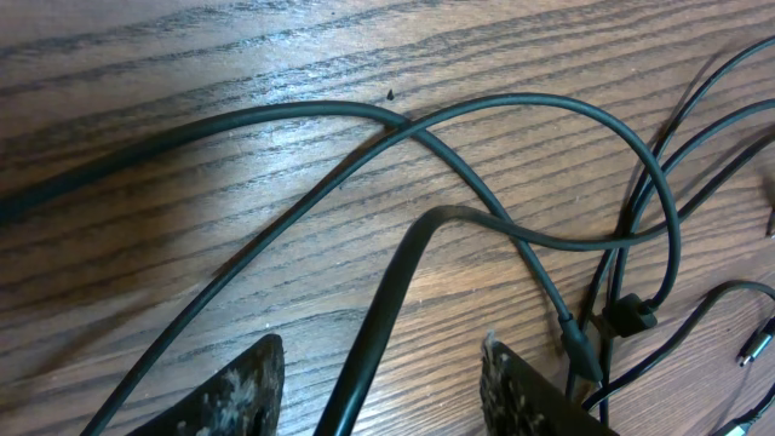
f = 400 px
Would shifting the gripper to the right, as the camera sees it, shrink its sideways misalignment with the small plug at (757,346)?
Yes.
In a 1x2 grid whose cells are indexed by increasing x, which cell contains the black plug at (585,365), column 0 or column 1?
Column 1.
To centre the small plug at (757,346) in the photo, should the small plug at (757,346) be slid right or left, as seen from the camera?
Left.
